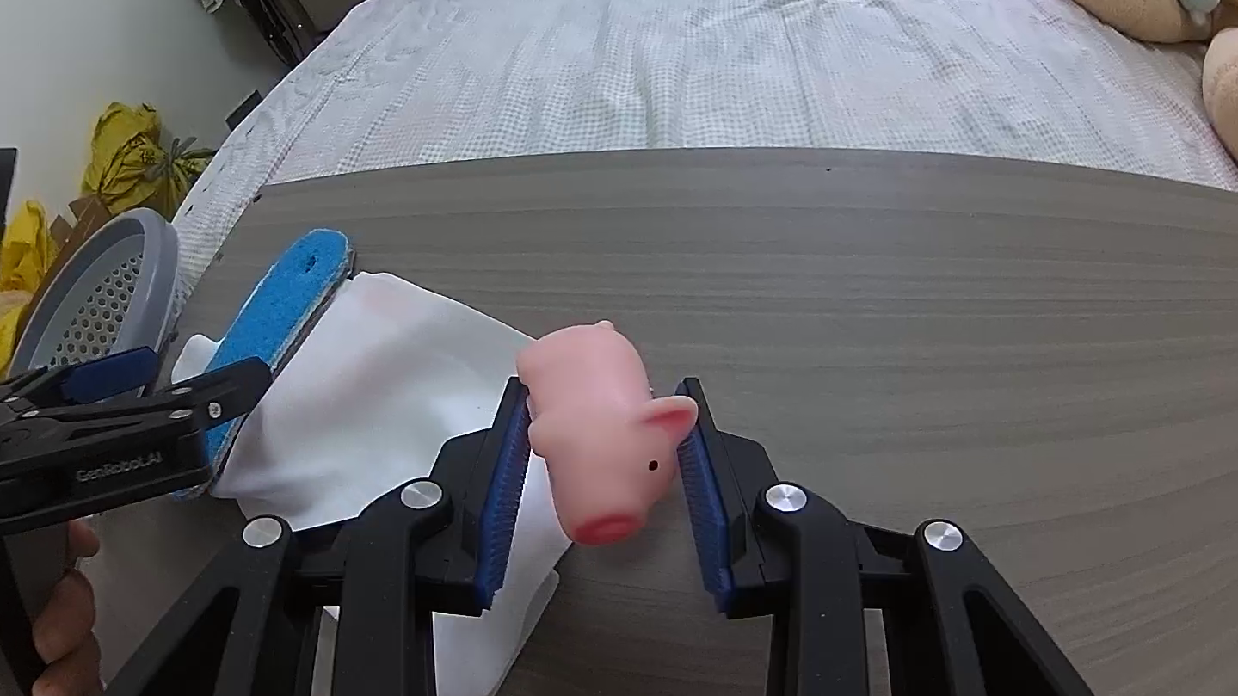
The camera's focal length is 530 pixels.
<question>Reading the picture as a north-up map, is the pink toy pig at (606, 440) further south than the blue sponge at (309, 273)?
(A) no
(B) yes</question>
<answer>B</answer>
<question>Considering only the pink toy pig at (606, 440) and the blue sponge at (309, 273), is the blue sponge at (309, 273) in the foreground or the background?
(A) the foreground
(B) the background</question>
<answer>B</answer>
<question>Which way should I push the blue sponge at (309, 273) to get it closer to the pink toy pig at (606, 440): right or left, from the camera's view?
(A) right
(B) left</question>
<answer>A</answer>
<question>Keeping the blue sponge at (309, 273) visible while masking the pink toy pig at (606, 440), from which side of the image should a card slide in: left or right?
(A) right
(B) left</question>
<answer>A</answer>
